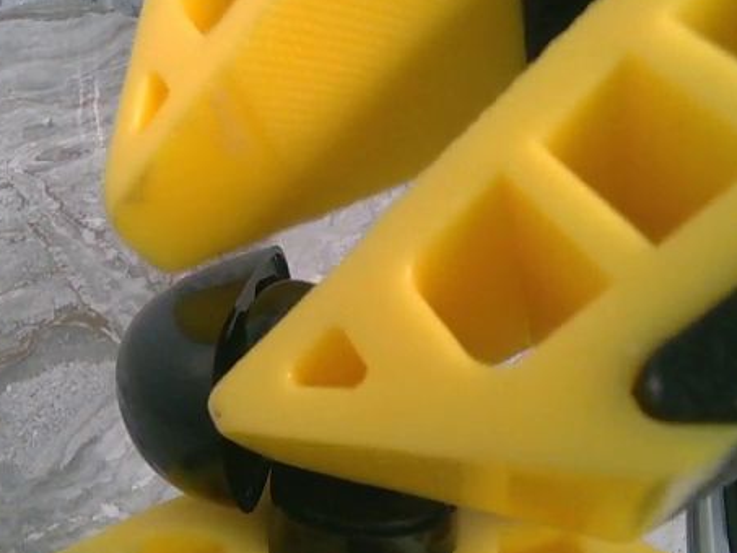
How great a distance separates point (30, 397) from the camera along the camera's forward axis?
0.317 meters

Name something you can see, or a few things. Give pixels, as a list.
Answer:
- black case (191, 404)

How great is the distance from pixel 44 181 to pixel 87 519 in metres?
0.268

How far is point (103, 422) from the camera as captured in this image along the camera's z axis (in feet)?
1.042

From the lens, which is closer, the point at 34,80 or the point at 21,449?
the point at 21,449

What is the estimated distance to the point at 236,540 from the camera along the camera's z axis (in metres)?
0.069

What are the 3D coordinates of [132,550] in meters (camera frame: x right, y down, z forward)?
(-0.025, 0.029, 0.067)

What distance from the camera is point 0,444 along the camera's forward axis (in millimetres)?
295

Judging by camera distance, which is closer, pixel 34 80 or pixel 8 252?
pixel 8 252

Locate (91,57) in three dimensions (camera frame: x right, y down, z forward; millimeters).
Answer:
(-271, -214, 606)

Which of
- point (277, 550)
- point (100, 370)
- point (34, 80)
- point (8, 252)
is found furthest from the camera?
point (34, 80)

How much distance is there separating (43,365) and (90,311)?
45mm

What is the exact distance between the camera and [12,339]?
1.117 ft

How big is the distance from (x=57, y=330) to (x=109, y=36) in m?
0.419

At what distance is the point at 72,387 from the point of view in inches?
12.91

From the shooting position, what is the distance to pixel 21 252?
390 millimetres

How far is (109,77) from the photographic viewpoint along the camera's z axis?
1.911 feet

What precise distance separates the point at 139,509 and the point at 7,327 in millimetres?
137
